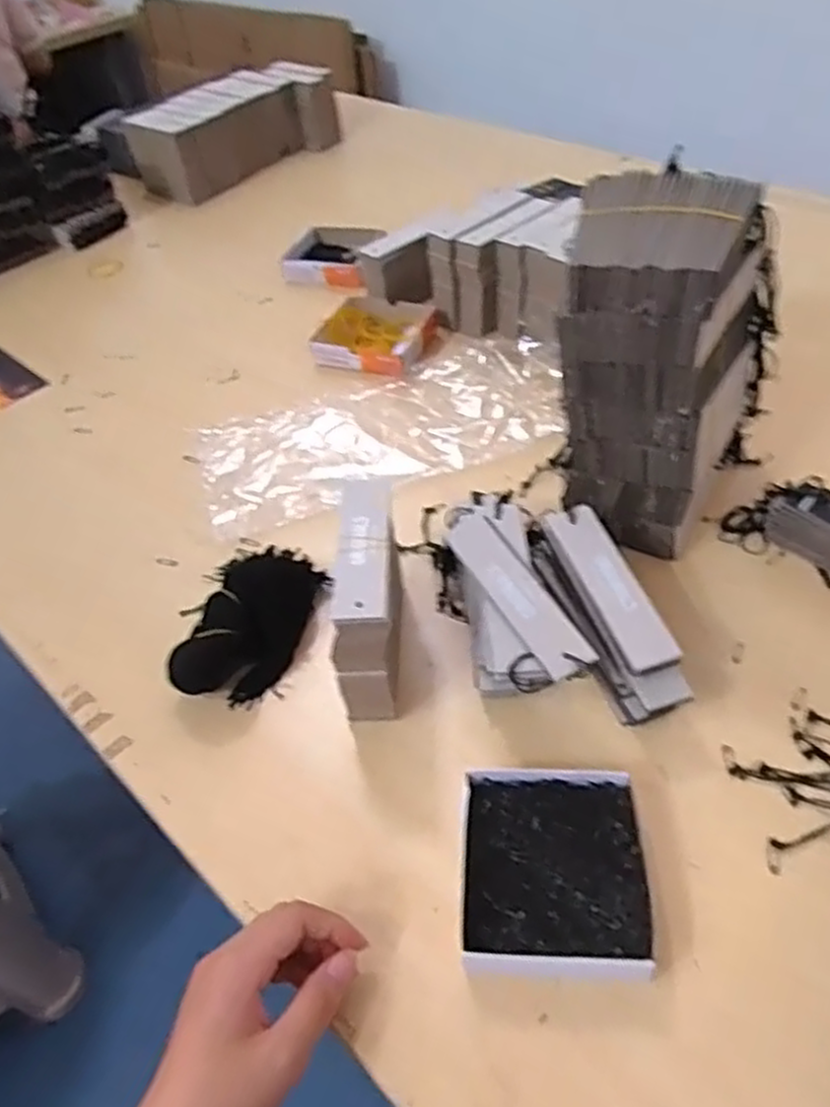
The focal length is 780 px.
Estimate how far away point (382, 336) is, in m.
0.836
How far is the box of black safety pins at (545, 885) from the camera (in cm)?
42.9
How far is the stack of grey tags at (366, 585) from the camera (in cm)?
51.0
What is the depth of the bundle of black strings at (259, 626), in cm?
57.7
